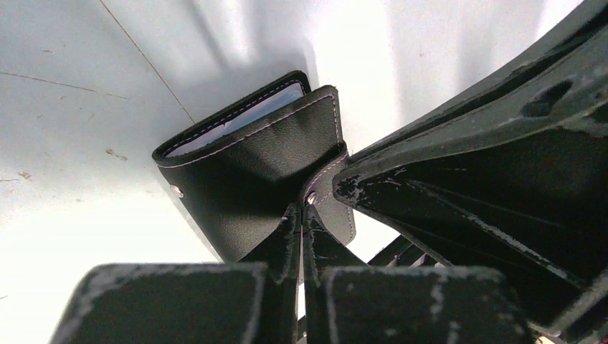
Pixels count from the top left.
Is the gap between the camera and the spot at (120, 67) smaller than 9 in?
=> Yes.
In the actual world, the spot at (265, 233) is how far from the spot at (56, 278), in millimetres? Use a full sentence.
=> The real-world distance between the spot at (265, 233) and the spot at (56, 278) is approximately 85 mm.
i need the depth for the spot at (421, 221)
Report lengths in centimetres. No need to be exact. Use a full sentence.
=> The camera is separated from the spot at (421, 221) by 11 cm.
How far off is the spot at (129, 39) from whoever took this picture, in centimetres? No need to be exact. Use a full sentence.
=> The range from the camera to the spot at (129, 39) is 10 cm.
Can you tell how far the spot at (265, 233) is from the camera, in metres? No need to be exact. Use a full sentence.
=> From the viewpoint of this photo, the spot at (265, 233) is 0.15 m away.
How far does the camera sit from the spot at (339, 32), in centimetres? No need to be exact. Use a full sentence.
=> The camera sees the spot at (339, 32) at a depth of 14 cm.
